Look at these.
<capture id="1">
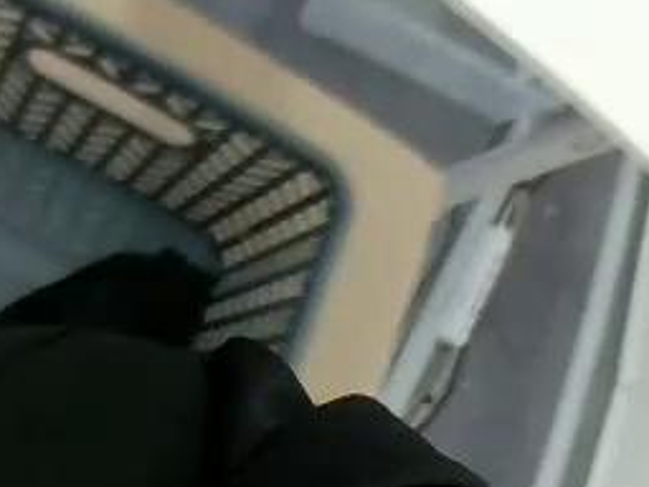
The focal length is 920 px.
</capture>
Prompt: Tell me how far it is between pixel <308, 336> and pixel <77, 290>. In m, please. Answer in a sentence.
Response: Measured point to point, pixel <308, 336> and pixel <77, 290> are 0.115 meters apart.

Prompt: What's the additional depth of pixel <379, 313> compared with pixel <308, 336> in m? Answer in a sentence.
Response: The depth gap between pixel <308, 336> and the farther pixel <379, 313> is 0.166 meters.

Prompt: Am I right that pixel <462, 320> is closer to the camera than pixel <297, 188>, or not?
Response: No

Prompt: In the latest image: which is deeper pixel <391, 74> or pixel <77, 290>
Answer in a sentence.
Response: Depth comparison of pixel <391, 74> and pixel <77, 290>: the farther is pixel <391, 74>.

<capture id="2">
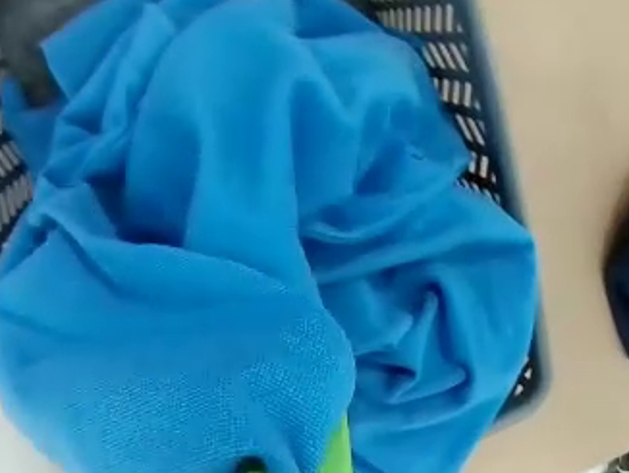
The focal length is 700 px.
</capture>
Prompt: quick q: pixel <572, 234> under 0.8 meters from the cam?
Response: Yes

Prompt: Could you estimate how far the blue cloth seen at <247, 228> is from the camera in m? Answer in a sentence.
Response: The camera depth at the blue cloth seen at <247, 228> is 0.178 meters.

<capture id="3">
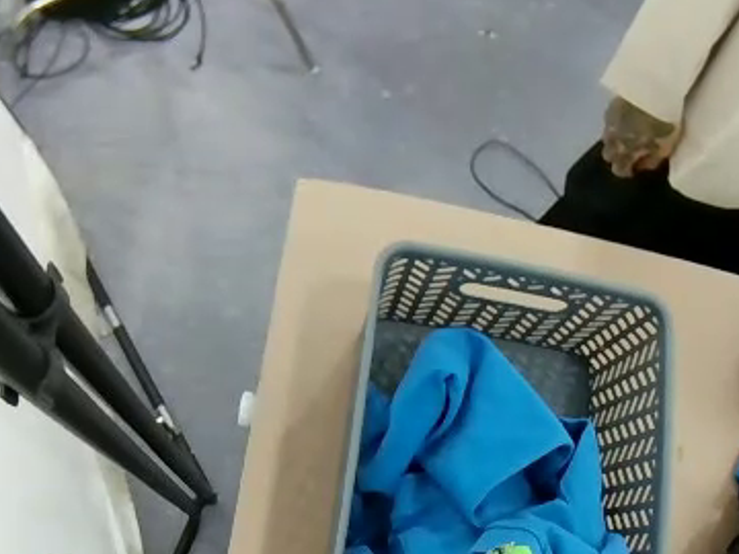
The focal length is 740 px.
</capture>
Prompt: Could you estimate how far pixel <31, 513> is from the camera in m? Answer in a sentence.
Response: The distance between the lens and pixel <31, 513> is 0.825 meters.

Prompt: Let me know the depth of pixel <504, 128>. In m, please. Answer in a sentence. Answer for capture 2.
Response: Along the camera's viewing axis, pixel <504, 128> is 0.281 meters out.

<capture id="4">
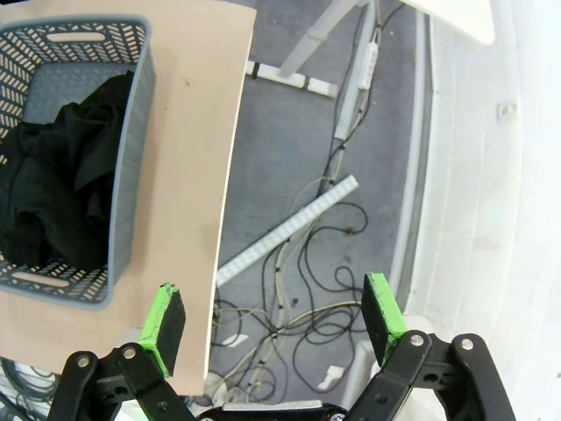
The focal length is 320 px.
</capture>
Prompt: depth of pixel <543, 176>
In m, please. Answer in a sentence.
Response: From the viewpoint of this photo, pixel <543, 176> is 0.810 meters away.

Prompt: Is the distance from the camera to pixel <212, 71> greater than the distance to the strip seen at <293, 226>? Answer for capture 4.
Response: No

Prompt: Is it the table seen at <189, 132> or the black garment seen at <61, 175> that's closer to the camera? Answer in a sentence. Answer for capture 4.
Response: The nearer to the camera, of the table seen at <189, 132> and the black garment seen at <61, 175>, is the black garment.

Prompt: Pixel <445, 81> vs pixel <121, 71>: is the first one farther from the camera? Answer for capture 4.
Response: Yes

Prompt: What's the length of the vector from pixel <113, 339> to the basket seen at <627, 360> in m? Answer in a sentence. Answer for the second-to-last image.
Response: The direct distance between pixel <113, 339> and the basket seen at <627, 360> works out to 1.101 meters.

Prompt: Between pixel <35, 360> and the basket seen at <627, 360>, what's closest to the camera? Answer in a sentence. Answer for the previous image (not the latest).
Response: Comparing pixel <35, 360> with the basket seen at <627, 360>, the nearer to the camera is pixel <35, 360>.

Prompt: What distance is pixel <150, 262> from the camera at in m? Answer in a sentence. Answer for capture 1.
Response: The camera sees pixel <150, 262> at a depth of 0.455 meters.

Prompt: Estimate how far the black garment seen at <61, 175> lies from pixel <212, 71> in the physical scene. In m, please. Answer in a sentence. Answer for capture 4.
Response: From pixel <212, 71> to the black garment seen at <61, 175> it is 0.238 meters.

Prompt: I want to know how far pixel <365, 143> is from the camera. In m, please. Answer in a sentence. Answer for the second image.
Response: Pixel <365, 143> has a depth from the camera of 0.238 meters.

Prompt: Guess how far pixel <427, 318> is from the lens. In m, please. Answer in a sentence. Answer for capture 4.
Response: The camera depth at pixel <427, 318> is 1.312 meters.

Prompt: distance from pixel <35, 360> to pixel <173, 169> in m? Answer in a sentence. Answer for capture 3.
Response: The distance of pixel <35, 360> from pixel <173, 169> is about 1.341 meters.

